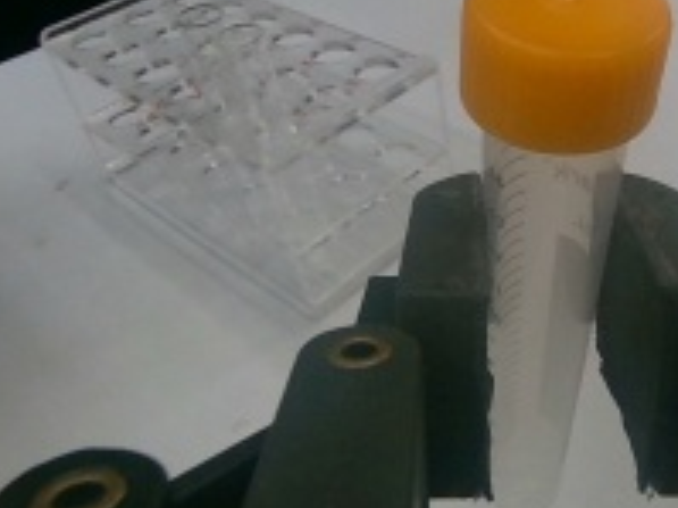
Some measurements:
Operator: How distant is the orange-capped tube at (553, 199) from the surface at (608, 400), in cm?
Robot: 17.6 cm
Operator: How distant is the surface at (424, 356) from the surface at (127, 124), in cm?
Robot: 30.4 cm
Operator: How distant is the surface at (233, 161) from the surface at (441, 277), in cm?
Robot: 18.5 cm
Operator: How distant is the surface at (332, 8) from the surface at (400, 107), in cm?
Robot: 13.5 cm
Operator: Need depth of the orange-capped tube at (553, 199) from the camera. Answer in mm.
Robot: 76 mm
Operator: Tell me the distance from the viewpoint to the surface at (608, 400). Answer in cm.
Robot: 23.1 cm
